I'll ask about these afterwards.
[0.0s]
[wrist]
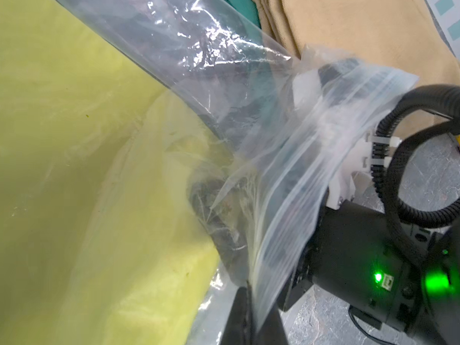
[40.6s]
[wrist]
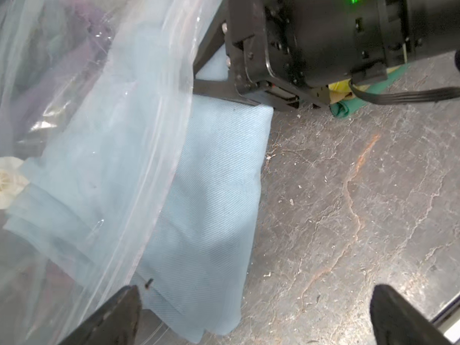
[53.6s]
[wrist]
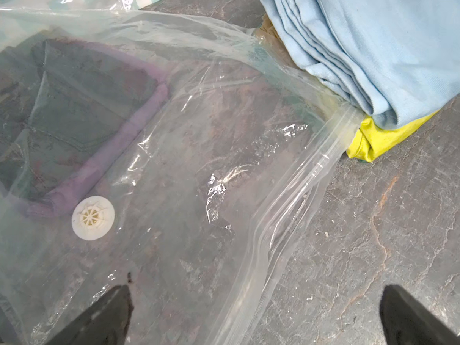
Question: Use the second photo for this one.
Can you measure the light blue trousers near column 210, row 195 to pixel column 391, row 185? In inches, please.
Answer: 8.3 inches

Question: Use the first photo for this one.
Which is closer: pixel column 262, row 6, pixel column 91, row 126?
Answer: Pixel column 91, row 126

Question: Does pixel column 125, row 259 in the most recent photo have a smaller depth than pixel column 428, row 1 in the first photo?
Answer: Yes

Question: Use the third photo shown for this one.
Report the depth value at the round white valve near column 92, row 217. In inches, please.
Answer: 14.4 inches

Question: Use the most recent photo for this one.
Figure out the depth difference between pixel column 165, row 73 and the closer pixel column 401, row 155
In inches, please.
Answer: 3.8 inches

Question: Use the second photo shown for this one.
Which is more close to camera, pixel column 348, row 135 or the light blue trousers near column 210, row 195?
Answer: The light blue trousers near column 210, row 195

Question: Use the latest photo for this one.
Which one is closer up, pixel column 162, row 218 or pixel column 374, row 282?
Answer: Pixel column 374, row 282

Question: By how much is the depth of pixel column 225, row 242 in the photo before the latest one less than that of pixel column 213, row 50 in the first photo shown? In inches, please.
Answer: 2.0 inches

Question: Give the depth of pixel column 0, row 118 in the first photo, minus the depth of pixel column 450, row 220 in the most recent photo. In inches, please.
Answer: -5.7 inches

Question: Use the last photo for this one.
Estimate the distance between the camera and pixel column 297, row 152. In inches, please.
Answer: 14.6 inches

